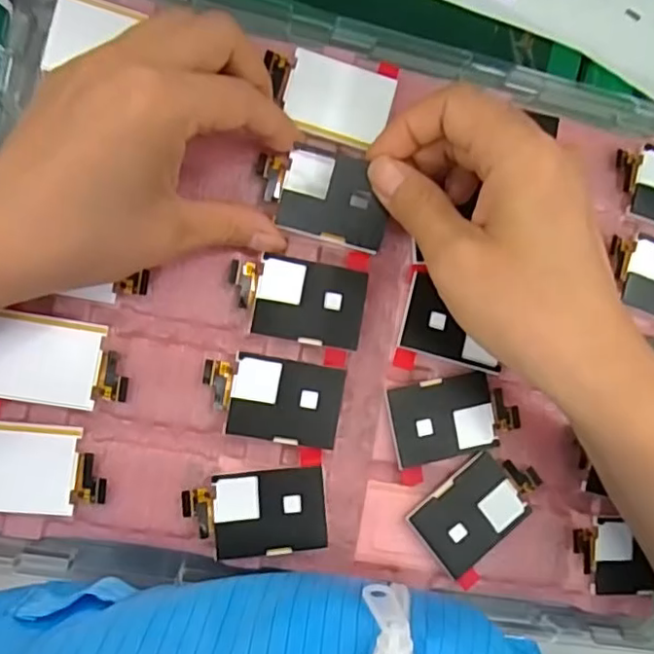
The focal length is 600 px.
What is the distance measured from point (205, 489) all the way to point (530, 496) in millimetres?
147

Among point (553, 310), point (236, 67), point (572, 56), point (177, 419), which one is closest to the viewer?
point (553, 310)

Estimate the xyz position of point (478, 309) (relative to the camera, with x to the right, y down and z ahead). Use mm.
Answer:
(52, -6, 205)

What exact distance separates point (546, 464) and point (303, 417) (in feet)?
0.382

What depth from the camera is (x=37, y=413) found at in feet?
0.798

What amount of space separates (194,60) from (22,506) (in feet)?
0.598

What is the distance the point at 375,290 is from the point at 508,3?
0.779 feet

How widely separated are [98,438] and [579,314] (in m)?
0.191

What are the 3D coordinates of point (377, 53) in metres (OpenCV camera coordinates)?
(0.024, -0.129, 0.281)

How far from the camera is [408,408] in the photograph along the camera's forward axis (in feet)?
0.850

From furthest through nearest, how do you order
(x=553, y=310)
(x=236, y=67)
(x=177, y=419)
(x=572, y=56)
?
(x=572, y=56), (x=177, y=419), (x=236, y=67), (x=553, y=310)

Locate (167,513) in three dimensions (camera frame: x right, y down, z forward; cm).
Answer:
(-6.6, 7.7, 24.7)

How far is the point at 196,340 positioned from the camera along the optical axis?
10.05 inches

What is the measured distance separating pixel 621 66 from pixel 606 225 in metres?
0.169

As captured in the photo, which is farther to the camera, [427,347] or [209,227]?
[427,347]

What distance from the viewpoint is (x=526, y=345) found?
0.655 feet

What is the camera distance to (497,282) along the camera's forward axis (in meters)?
0.200

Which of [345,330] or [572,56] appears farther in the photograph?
[572,56]

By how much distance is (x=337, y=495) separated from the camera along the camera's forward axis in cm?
26.1

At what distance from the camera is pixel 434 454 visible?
10.21 inches

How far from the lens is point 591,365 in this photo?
0.644 ft

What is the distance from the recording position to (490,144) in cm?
20.6

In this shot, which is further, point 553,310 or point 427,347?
point 427,347
